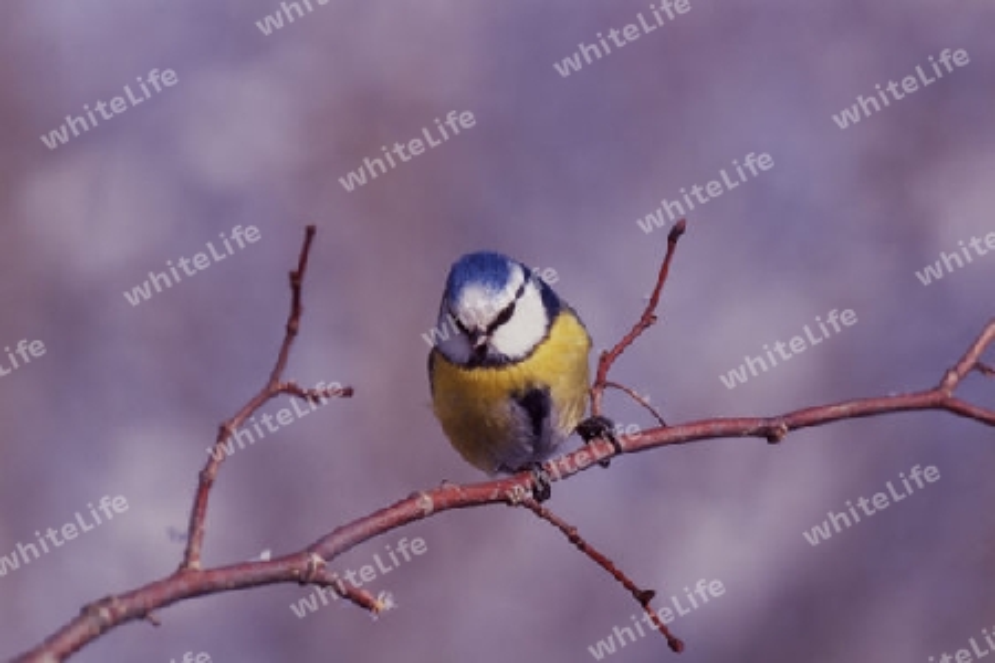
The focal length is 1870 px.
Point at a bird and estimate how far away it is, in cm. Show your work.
Position in the image: (507, 365)
Edge pixels: (494, 253), (540, 491)
Size in pixels = sqrt((540 - 494)^2 + (491 - 253)^2) = 242 px
Physical size: about 8.1 cm
Depth = focal length * physical size / size in pixels = 1870 * 8.1 / 242 = 62.6 cm
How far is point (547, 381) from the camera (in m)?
0.628
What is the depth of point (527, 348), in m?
0.626
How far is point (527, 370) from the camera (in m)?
0.625
